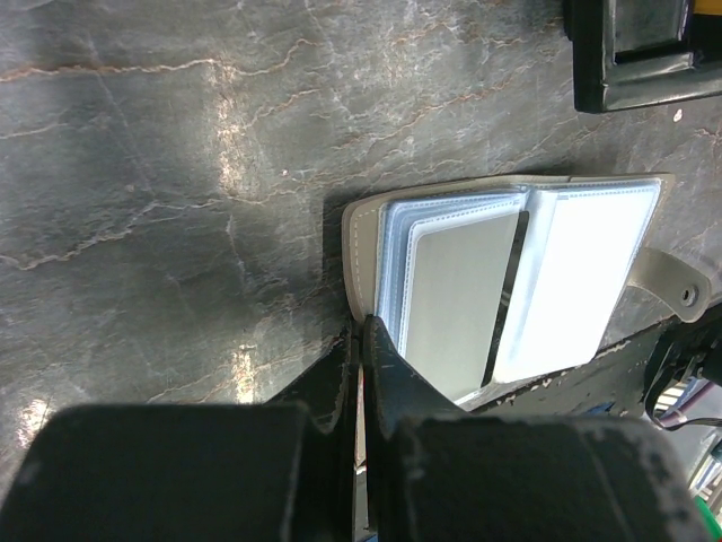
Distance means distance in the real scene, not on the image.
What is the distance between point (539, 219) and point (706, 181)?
187 millimetres

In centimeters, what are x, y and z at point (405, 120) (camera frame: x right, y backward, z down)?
(1.1, -13.3, -4.6)

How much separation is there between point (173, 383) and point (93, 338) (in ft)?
0.089

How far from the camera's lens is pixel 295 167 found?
12.0 centimetres

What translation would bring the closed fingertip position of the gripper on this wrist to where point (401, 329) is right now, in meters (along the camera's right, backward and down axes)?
(0.014, -0.007, 0.000)

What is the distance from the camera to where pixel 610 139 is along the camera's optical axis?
0.196 metres

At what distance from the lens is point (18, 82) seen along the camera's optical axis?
0.271 feet

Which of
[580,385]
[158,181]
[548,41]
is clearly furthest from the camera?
[580,385]

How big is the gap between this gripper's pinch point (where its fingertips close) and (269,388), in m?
0.037

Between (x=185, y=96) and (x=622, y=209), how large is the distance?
6.40 inches

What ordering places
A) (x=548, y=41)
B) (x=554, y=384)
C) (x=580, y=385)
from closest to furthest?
(x=548, y=41), (x=554, y=384), (x=580, y=385)

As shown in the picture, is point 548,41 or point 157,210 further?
point 548,41

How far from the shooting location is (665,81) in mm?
120

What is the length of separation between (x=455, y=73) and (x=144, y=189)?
0.312ft

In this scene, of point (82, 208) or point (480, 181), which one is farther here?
point (480, 181)

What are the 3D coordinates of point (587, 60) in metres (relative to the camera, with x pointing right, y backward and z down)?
(0.062, -0.124, -0.060)

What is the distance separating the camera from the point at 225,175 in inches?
4.37

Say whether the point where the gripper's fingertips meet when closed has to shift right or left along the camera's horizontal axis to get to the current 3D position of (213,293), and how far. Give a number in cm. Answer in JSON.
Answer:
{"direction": "left", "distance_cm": 4.1}

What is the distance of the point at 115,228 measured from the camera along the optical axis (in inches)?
4.04

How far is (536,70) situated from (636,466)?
154 millimetres

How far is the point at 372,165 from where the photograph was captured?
134 mm

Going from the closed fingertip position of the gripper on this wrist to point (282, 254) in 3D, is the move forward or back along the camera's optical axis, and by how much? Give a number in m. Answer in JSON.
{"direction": "back", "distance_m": 0.019}

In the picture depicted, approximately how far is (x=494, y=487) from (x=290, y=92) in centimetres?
10.4

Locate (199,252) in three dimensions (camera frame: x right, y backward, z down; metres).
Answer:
(-0.044, -0.116, -0.005)

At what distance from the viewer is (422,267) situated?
149 millimetres

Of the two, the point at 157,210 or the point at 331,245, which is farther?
the point at 331,245

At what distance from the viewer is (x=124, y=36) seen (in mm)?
88
